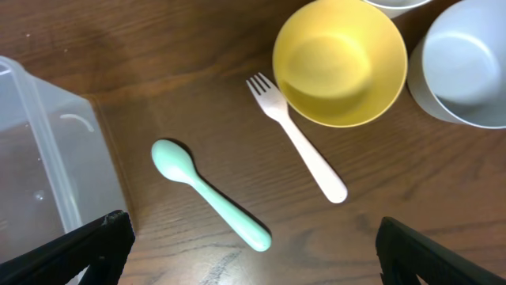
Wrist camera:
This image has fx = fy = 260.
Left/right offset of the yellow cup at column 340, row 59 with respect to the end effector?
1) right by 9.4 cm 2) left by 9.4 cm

1)

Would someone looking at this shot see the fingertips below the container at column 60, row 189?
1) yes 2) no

1)

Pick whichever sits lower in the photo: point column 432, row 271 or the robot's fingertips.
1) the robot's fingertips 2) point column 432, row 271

2)

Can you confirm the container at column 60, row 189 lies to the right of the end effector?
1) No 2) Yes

1)

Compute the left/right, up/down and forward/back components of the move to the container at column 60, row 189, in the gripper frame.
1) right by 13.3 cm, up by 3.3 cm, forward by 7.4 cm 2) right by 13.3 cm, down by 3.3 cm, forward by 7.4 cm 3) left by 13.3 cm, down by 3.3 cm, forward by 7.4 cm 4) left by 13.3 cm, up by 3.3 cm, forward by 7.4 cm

3)

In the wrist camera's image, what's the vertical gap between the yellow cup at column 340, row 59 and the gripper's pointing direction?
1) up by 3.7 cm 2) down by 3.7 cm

1)

